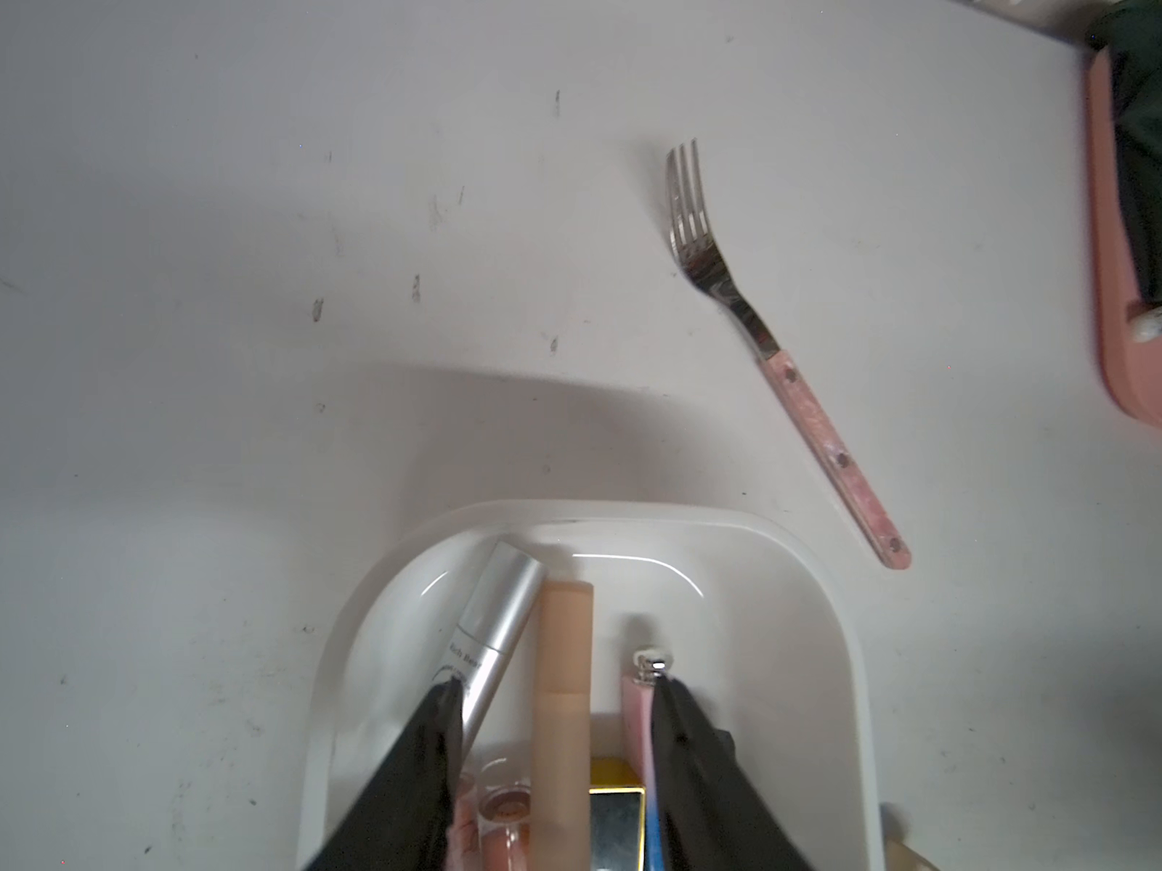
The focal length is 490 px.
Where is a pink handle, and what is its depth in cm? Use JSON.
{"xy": [787, 382], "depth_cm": 23.4}
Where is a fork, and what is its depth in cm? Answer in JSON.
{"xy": [691, 228], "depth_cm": 23.8}
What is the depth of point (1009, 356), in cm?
28.5
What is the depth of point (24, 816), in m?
0.152
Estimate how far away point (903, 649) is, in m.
0.236
